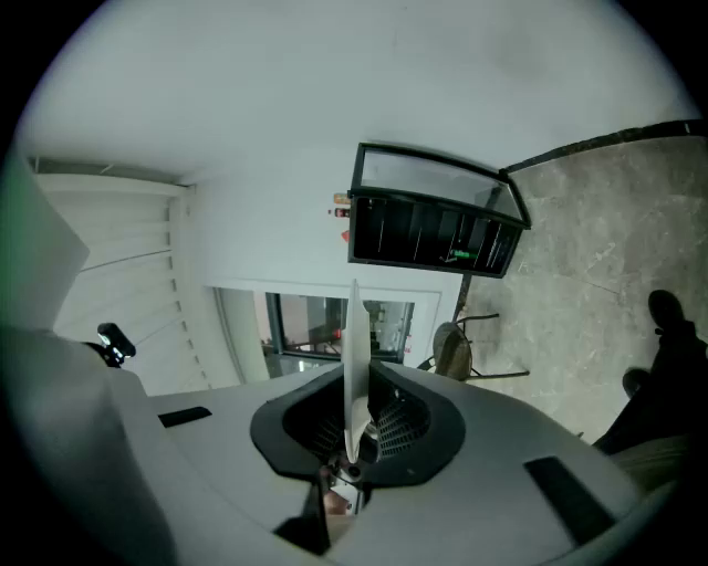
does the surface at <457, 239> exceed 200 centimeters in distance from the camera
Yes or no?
No.
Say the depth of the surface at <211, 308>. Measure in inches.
~58.8 inches.
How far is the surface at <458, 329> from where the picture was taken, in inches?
~32.7 inches.
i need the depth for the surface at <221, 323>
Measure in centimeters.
~161.9 centimeters.
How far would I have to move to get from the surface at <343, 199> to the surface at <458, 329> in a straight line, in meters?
~0.981 meters.
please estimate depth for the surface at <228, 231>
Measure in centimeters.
~115.7 centimeters.
